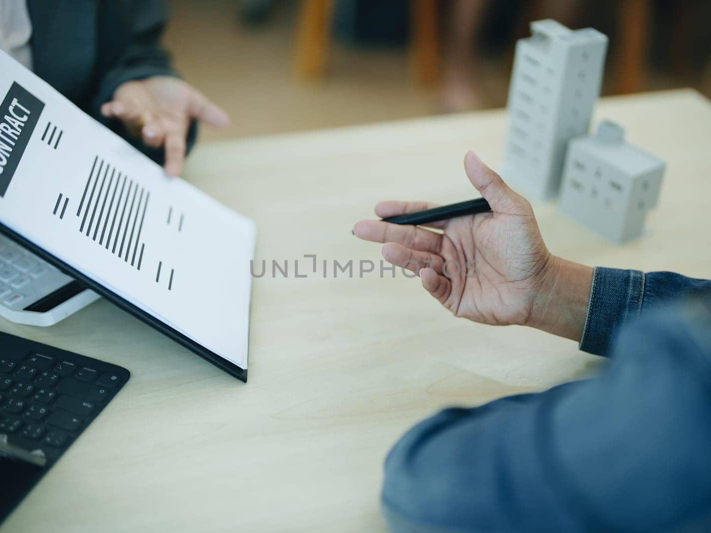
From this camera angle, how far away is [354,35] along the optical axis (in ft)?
8.87

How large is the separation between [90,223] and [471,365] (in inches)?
16.0

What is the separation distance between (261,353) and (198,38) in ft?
8.02

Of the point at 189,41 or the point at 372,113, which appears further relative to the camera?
the point at 189,41

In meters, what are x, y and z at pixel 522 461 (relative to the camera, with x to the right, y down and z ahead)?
(0.10, 0.12, 0.40)

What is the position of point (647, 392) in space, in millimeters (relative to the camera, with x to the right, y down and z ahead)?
(172, 74, 380)

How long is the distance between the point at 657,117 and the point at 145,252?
0.88m

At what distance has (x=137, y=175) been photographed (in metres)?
0.75

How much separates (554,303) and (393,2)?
7.13ft

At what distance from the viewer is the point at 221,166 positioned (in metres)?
0.98

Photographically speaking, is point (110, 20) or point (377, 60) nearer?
point (110, 20)

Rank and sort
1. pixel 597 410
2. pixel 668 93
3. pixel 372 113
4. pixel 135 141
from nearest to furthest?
pixel 597 410
pixel 135 141
pixel 668 93
pixel 372 113

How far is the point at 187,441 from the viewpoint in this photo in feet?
1.91

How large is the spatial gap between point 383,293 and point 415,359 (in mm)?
116

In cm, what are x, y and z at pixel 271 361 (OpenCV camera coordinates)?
(-9, 10, 67)

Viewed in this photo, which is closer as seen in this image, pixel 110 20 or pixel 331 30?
pixel 110 20

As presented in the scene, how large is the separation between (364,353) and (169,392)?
20 cm

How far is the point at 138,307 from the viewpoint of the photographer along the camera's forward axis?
62cm

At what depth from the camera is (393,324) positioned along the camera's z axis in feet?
2.36

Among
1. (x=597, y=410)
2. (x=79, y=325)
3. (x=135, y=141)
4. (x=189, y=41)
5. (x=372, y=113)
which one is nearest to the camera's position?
(x=597, y=410)

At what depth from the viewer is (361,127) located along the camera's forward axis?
108cm

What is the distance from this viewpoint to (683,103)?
113cm

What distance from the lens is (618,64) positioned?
8.35ft
